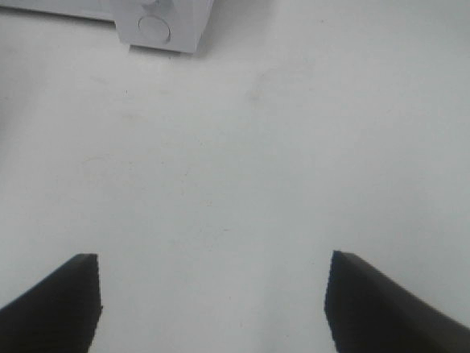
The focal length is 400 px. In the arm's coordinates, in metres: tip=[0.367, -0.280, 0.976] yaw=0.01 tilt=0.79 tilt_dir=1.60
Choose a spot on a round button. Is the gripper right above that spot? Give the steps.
Round button: pixel (154, 28)
Where the gripper would land: (210, 334)
Offset right in the picture: about -0.064 m
Offset up in the picture: about 0.316 m
Picture right, in the arm's axes = (cos(yaw), sin(yaw)) = (cos(0.01), sin(0.01)) = (1.000, 0.010)
Picture up, in the arm's axes = (-sin(yaw), cos(yaw)) = (-0.010, 1.000)
Move = offset right * picture right + offset up * picture up = -0.064 * (1.000, 0.010) + 0.316 * (-0.010, 1.000) = (-0.067, 0.315) m
New position = tip + move = (0.367, -0.280) + (-0.067, 0.315) = (0.300, 0.035) m
Distance to move = sqrt((-0.067)^2 + 0.315^2) = 0.322 m
Lined up (within 0.02 m)? 0.322 >= 0.02, so no
